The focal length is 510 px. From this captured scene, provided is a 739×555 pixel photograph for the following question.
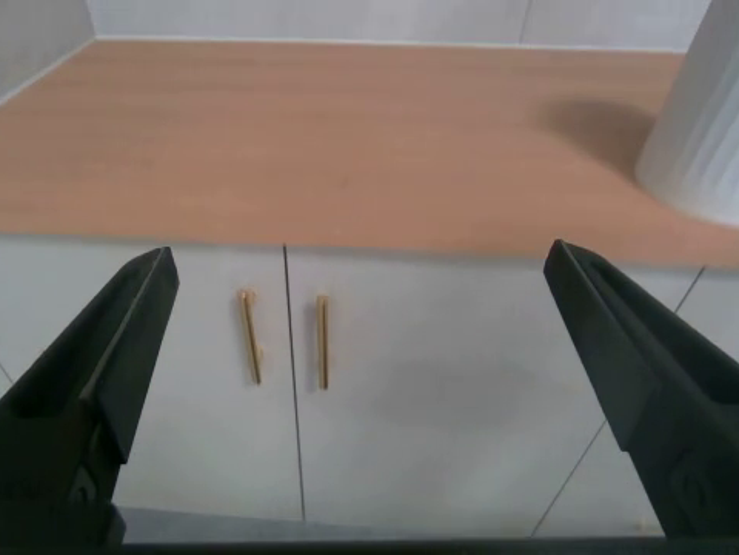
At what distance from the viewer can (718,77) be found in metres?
0.463

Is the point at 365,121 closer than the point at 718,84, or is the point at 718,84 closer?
the point at 718,84

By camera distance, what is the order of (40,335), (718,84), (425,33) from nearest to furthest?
(718,84) < (40,335) < (425,33)

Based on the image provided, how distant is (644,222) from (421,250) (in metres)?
0.229

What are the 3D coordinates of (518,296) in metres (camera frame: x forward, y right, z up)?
(0.528, 0.152, -0.020)

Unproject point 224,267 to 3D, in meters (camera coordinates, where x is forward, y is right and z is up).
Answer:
(0.506, -0.150, 0.011)

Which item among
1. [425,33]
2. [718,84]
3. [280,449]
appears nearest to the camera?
[718,84]

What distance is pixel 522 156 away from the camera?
2.014ft

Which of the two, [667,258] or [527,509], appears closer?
[667,258]

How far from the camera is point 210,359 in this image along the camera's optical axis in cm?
61.7

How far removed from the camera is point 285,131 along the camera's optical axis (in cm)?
63.9

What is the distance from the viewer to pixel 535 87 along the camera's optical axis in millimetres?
810

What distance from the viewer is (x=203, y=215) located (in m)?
0.482

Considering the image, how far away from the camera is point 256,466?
81.2cm

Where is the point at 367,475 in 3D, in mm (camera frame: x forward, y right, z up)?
(821, -4, -326)

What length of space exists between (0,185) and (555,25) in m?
0.919

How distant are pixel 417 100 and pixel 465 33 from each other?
0.939ft

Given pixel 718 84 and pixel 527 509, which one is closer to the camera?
pixel 718 84

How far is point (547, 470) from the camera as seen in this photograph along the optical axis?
0.783 m

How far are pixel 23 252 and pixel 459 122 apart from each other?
0.556 m

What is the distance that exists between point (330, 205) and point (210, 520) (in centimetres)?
84.8

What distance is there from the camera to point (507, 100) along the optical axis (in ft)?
2.507

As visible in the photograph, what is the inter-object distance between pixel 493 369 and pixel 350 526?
565mm
